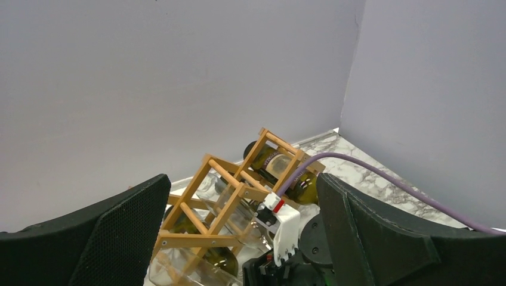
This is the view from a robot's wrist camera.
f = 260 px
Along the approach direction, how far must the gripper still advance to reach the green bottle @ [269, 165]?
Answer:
26 cm.
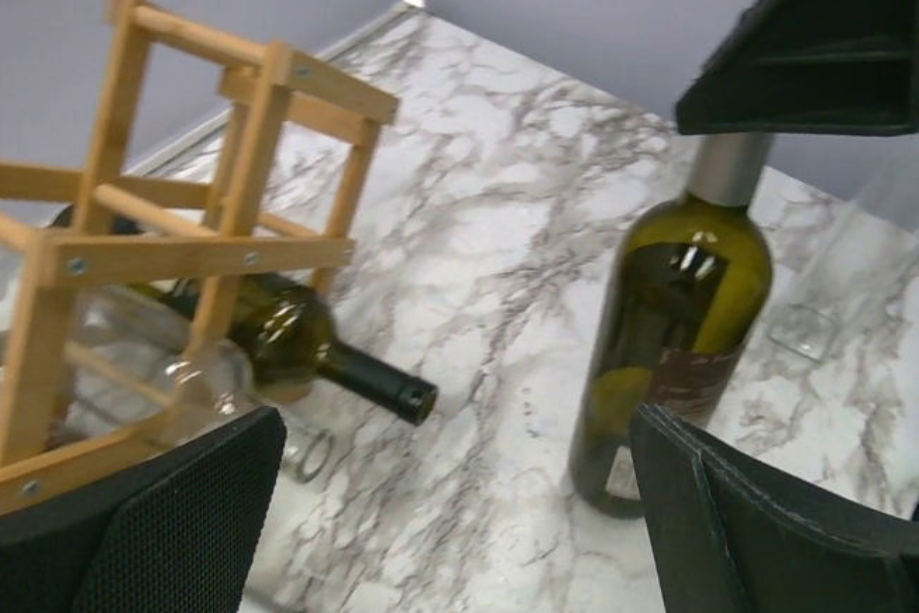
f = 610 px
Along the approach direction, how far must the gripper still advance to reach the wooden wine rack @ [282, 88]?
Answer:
23 cm.
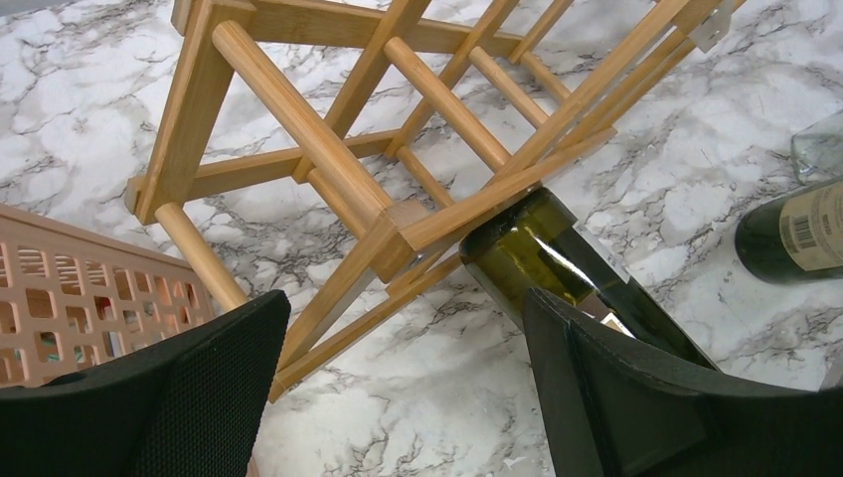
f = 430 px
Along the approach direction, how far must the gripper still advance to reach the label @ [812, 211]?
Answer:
13 cm.
